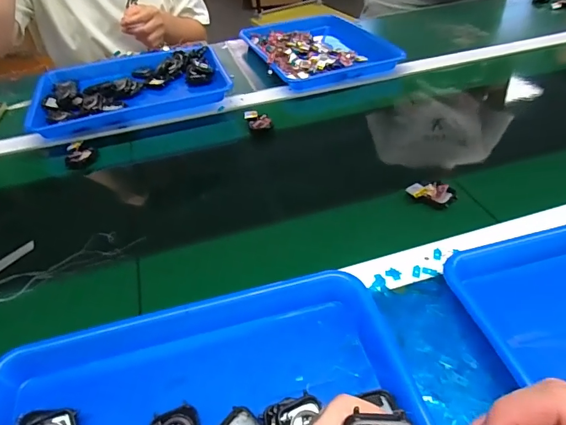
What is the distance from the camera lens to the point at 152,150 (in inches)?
27.02

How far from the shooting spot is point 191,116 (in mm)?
706

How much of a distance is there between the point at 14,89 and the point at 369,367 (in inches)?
35.64

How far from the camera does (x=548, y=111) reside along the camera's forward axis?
1768 mm

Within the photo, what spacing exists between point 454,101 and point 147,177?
893 mm

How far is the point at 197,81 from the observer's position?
747 millimetres

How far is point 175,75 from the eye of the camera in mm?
769

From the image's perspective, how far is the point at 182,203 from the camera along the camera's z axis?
1.171 meters

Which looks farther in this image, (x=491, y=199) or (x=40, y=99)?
(x=491, y=199)

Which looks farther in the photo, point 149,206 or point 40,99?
point 149,206

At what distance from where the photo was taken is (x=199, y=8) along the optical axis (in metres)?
1.014

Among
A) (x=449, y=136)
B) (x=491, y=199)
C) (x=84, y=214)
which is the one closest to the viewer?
(x=491, y=199)

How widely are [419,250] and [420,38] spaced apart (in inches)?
30.28

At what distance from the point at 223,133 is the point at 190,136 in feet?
0.191

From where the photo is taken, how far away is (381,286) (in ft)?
1.379

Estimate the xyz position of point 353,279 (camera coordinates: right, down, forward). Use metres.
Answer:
(0.067, 0.063, 0.392)

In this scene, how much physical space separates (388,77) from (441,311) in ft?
1.665

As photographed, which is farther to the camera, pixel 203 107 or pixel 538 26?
pixel 538 26

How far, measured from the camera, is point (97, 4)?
88.3cm

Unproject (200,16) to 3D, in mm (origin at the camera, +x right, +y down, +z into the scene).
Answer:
(-204, -486, 1025)

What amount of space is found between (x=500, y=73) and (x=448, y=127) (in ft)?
1.008

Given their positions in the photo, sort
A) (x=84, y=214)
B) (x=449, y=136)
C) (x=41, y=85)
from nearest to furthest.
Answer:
(x=41, y=85)
(x=84, y=214)
(x=449, y=136)

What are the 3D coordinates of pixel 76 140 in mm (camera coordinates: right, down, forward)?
(-320, -112, 643)
